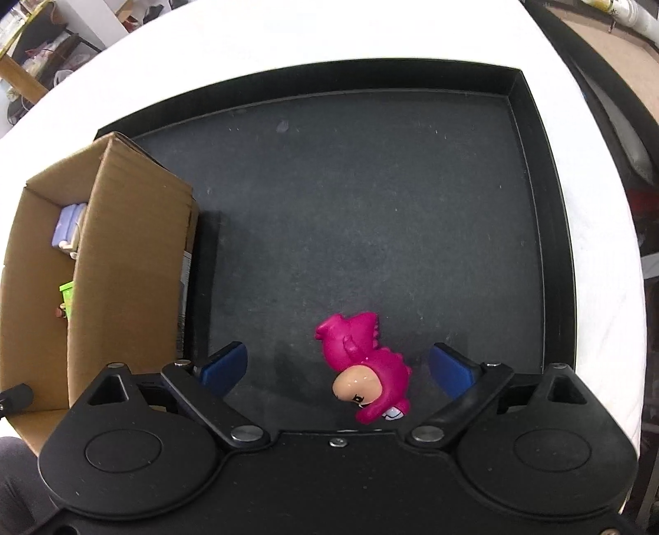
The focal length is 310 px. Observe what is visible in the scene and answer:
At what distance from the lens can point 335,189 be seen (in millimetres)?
197

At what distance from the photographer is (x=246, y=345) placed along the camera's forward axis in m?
0.19

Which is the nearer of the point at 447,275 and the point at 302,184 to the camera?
the point at 447,275

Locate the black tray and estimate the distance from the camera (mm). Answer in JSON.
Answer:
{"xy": [371, 206], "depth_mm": 191}

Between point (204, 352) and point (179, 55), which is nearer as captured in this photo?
point (204, 352)

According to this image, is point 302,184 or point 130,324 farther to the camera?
point 302,184

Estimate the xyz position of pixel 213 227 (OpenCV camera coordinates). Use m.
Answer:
(-0.090, -0.033, 0.207)

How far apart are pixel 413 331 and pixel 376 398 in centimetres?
4.9

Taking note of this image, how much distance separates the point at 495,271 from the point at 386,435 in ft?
0.48

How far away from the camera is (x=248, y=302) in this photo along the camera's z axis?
7.54 inches

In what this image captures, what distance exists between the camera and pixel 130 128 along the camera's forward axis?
234mm

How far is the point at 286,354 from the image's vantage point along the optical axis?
181 mm

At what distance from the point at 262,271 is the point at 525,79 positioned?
0.767ft

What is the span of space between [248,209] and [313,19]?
24.7 centimetres

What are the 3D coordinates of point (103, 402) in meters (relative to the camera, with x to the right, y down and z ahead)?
(-0.069, 0.038, 0.064)

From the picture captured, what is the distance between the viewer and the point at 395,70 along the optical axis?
0.617 ft

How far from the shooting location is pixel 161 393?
7.7 centimetres

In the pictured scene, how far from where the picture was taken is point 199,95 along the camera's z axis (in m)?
0.21
